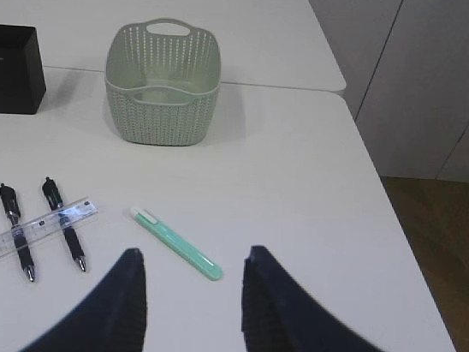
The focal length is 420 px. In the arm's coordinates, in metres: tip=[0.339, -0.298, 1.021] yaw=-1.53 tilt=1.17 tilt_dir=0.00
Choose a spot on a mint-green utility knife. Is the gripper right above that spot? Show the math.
Mint-green utility knife: at (176, 243)
Spot straight below the gripper: below the picture
Gap right in the picture ≈ 0.010 m
Gap up in the picture ≈ 0.182 m
Picture right, in the arm's axes = (cos(yaw), sin(yaw)) = (cos(-1.53), sin(-1.53)) = (0.041, -0.999)
Picture up, in the arm's axes = (-sin(yaw), cos(yaw)) = (0.999, 0.041)
Move = gap right · picture right + gap up · picture up = 0.010 · (0.041, -0.999) + 0.182 · (0.999, 0.041) = (0.182, -0.003) m
Target = tip + move = (0.339, -0.298) + (0.182, -0.003) = (0.521, -0.301) m
Distance to move = √(0.182² + (-0.003)²) = 0.182 m
Lined up (within 0.02 m)? 0.182 ≥ 0.02, so no
